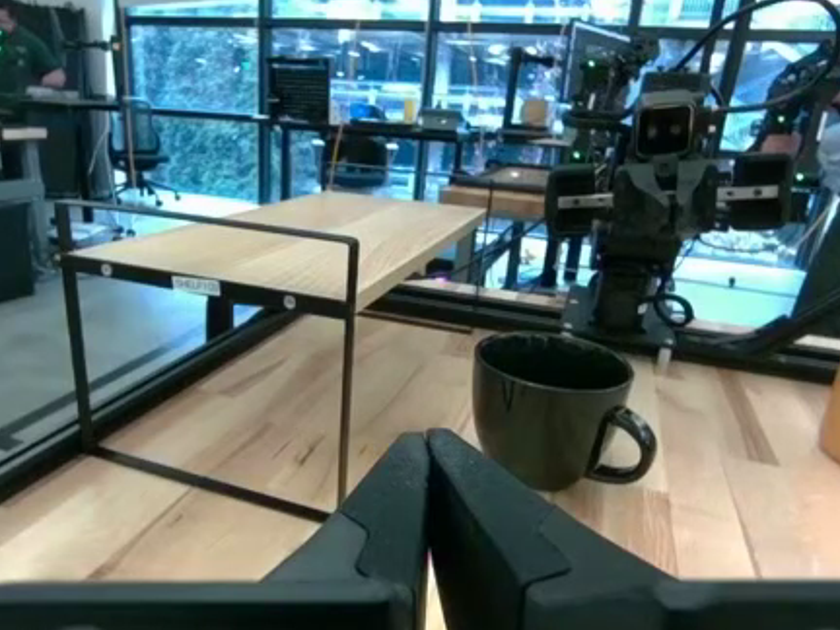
Must the end effector translate rightward to align with the black mug @ [533, 430]? True or false?
true
How far to go forward till I'm level with the handle @ [623, 419]? (in centimeters) Answer in a sentence.
I'd say 28.0 centimetres.
If we only count the gripper's forward direction, how far is the black mug @ [533, 430] from the fingertips? (in centimeters) Tell me briefly.
27.8 centimetres along the approach axis.
Does reaching the handle @ [623, 419] mean moving the hand left or right? Tell me briefly.
The handle @ [623, 419]? right.
